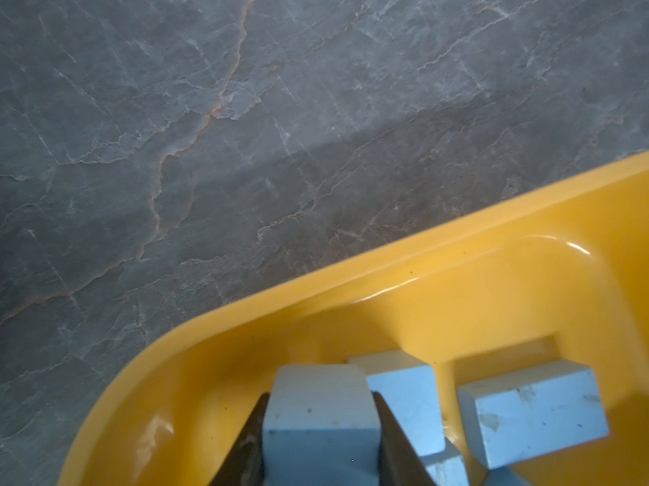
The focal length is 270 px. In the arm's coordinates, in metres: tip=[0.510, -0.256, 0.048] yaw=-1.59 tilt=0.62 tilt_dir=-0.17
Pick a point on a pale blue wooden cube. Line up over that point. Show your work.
Pale blue wooden cube: at (320, 420)
Going straight down, the gripper lands at: (320, 398)
Error right in the image ≈ -0.003 m
Error up in the image ≈ 0.004 m
Image right, in the arm's axes = (cos(yaw), sin(yaw)) = (cos(-1.59), sin(-1.59)) = (-0.019, -1.000)
Image up, in the arm's axes = (-sin(yaw), cos(yaw)) = (1.000, -0.019)
Move = error right × image right + error up × image up = -0.003 × (-0.019, -1.000) + 0.004 × (1.000, -0.019) = (0.004, 0.003) m
New position = tip + move = (0.510, -0.256) + (0.004, 0.003) = (0.514, -0.253) m
Length of the move = √(0.004² + 0.003²) = 0.005 m
Already lined up (within 0.02 m)? 0.005 < 0.02, so yes
